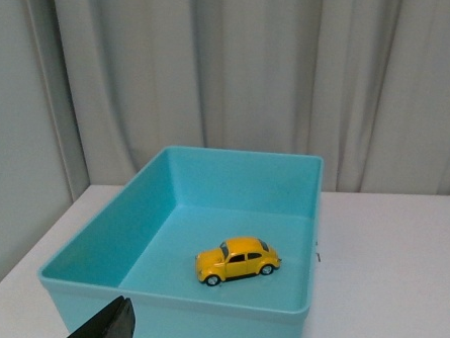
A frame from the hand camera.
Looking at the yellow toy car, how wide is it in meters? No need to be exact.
Probably around 0.05 meters.

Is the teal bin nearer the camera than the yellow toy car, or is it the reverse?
Should be the yellow toy car.

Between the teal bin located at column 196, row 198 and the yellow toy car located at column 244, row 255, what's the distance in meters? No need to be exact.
Close to 0.19 meters.

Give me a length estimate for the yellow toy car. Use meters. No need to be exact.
Somewhere around 0.10 meters.

